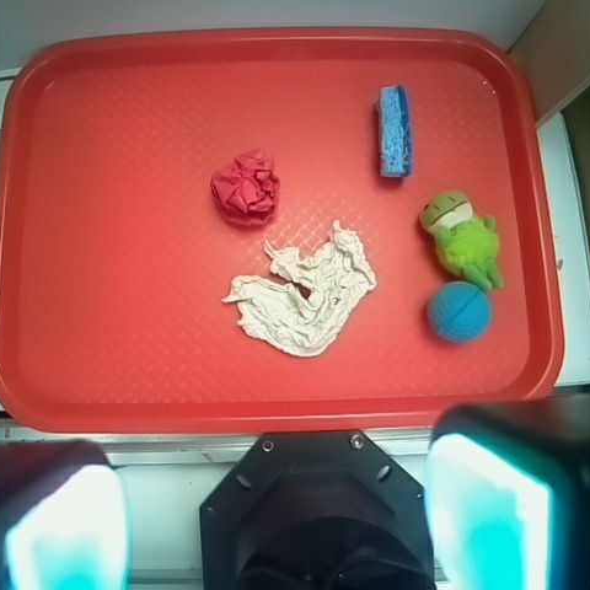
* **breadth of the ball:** 4 cm
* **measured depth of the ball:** 26 cm
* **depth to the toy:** 27 cm
